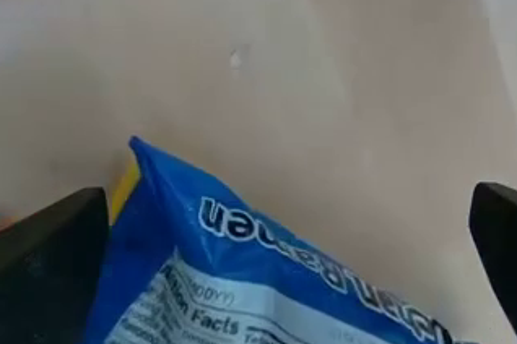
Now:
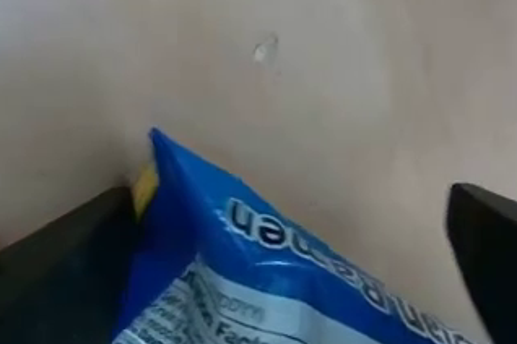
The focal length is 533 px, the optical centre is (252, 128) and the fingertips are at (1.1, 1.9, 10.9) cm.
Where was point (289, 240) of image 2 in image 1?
[256, 232]
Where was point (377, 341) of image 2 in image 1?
[335, 318]
